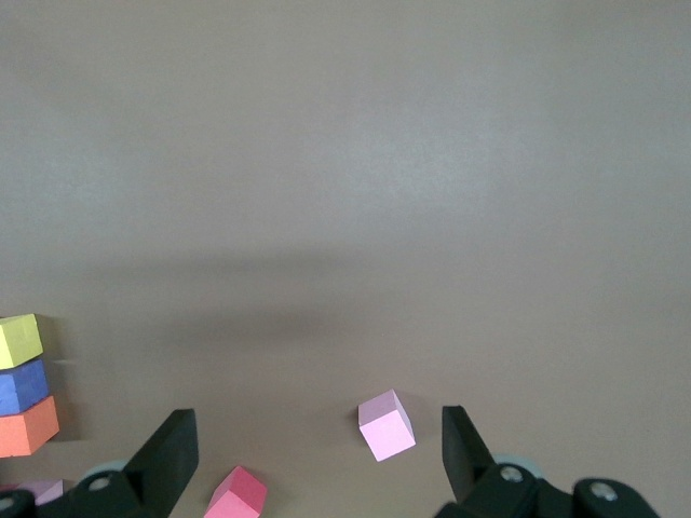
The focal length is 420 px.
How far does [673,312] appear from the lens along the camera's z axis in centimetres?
61.4

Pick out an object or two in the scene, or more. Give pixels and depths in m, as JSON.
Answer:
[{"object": "red block", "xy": [238, 495], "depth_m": 0.597}, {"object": "loose pink block", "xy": [385, 425], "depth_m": 0.577}]

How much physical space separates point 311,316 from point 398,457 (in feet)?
0.860

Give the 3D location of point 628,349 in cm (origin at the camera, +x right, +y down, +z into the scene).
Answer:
(42.3, 13.3, 62.3)

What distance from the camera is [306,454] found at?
2.128 ft

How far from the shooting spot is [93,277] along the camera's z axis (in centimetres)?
61.2

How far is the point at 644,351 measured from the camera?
2.044 ft

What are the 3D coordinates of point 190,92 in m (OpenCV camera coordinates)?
(-0.218, -0.234, 0.575)

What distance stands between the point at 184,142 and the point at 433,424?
21.89 inches

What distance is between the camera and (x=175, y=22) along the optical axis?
1.845 ft

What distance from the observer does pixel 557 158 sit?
58.5cm

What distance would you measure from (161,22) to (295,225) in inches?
12.94

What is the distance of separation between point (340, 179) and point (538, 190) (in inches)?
11.07

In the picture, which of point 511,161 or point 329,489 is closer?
point 511,161

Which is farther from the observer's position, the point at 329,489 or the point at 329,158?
the point at 329,489

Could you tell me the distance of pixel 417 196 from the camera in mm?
594

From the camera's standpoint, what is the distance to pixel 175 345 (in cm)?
62.5

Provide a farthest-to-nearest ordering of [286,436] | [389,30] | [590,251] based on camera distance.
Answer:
[286,436], [590,251], [389,30]
